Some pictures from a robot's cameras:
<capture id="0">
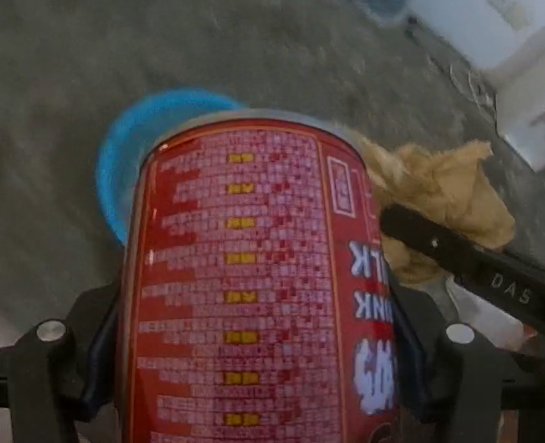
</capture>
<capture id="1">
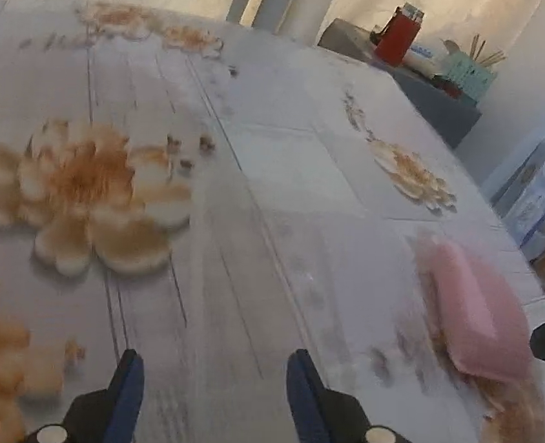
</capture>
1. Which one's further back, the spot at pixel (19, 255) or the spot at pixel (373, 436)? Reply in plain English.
The spot at pixel (19, 255).
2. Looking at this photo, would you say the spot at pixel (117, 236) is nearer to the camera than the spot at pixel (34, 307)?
No
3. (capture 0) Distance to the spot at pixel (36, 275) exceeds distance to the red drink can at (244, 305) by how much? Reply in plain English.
My estimate is 427 millimeters.
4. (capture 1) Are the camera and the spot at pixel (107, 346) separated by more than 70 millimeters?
Yes
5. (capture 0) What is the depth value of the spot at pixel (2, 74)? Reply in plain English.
553 millimeters or so.
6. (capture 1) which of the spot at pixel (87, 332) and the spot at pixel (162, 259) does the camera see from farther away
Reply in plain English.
The spot at pixel (162, 259), by depth.
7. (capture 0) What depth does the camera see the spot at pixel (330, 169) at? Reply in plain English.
Roughly 96 millimeters.
